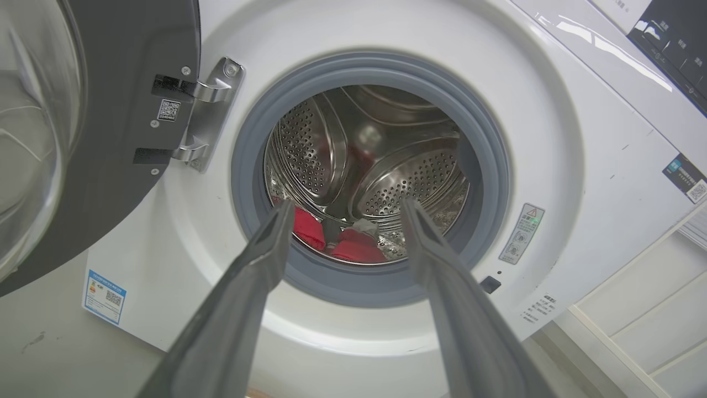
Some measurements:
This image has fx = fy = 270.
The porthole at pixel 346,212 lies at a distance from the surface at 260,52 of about 601 millimetres.
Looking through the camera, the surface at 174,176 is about 344 millimetres away.
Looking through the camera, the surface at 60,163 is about 211 millimetres away.
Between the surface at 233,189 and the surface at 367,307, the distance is 255 millimetres.
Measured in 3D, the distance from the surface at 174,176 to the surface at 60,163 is 134 millimetres.
